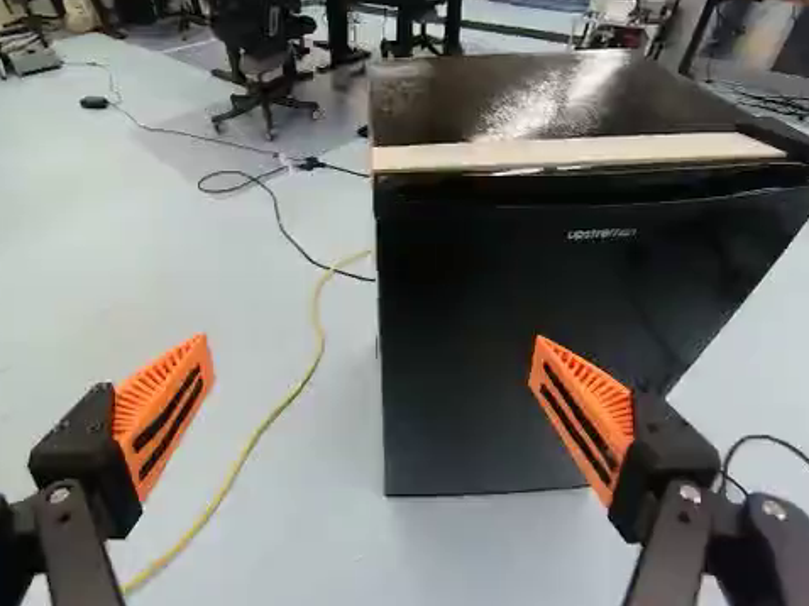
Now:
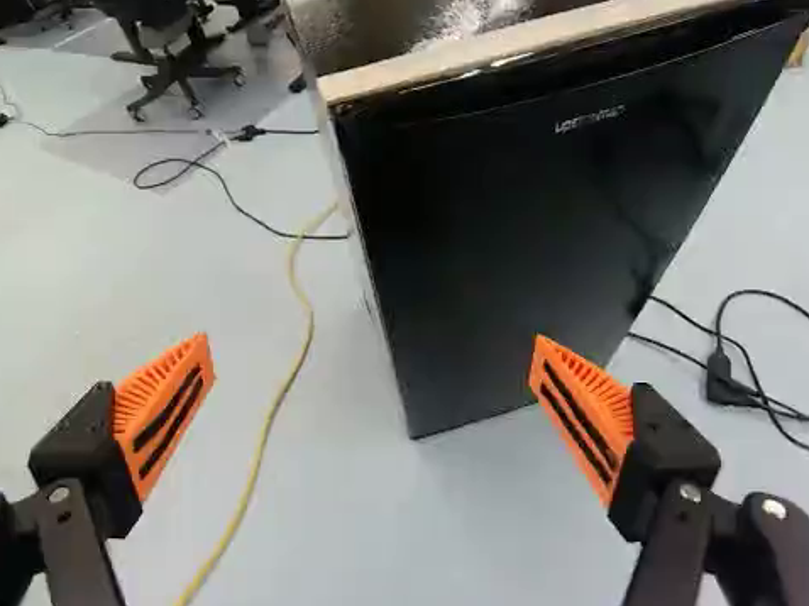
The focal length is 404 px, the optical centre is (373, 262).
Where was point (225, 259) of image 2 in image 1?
[258, 274]
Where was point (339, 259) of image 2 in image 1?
[362, 300]
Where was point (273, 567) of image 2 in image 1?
[219, 583]
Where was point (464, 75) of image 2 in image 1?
[496, 173]
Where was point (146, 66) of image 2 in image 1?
[238, 86]
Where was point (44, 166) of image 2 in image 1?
[126, 152]
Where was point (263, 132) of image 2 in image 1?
[323, 166]
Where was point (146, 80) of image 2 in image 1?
[234, 98]
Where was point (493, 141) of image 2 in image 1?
[510, 233]
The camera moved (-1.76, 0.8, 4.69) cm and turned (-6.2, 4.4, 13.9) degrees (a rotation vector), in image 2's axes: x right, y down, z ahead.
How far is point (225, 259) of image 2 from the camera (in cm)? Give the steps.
Match in image 1: (258, 274)
Lens distortion: small
Corrected for the turn = (258, 274) rotated by (6.2, -4.4, -13.9) degrees = (225, 262)
Shift in y = 262 - 259 = 3 px, too small to triangulate
Depth by eye ~ 135.8 cm
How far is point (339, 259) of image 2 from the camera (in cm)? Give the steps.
Match in image 1: (362, 300)
Lens distortion: small
Corrected for the turn = (362, 300) rotated by (6.2, -4.4, -13.9) degrees = (335, 262)
Shift in x = 335 - 339 = -4 px, too small to triangulate
Depth by eye ~ 128.7 cm
